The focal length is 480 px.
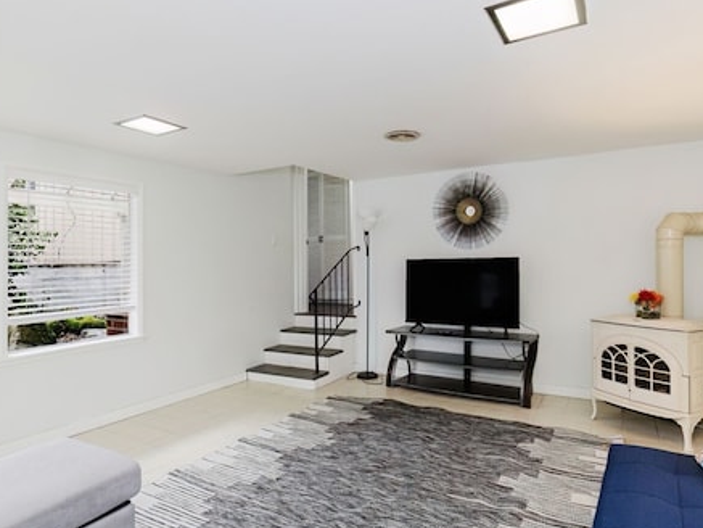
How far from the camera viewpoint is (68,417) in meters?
3.76

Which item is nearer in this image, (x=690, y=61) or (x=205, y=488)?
(x=690, y=61)

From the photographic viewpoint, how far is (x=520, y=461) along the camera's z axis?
312 cm

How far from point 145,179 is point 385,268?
2.66 m

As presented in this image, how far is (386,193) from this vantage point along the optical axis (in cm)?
544

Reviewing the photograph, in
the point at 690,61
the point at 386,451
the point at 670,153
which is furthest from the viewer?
the point at 670,153

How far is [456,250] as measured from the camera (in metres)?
5.07

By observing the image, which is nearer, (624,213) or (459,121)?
(459,121)

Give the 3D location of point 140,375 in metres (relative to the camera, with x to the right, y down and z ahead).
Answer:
(-1.86, 0.98, 4.29)

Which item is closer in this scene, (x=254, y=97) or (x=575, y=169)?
(x=254, y=97)

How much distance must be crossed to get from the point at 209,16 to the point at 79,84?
1131mm

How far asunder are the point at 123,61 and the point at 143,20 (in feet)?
1.54

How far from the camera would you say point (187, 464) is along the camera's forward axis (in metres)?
3.18

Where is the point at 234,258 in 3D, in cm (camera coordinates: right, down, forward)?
(-129, -7, 527)

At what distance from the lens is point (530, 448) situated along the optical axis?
10.9ft

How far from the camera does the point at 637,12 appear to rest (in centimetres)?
182

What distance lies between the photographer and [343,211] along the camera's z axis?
24.2ft

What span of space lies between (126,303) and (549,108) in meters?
3.74

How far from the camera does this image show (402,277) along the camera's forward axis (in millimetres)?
5374

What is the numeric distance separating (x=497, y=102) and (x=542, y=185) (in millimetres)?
1957

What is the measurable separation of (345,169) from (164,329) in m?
2.33

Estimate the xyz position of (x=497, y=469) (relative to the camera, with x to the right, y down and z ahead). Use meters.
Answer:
(0.93, 1.29, 3.02)

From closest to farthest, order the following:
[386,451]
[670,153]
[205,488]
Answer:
[205,488]
[386,451]
[670,153]
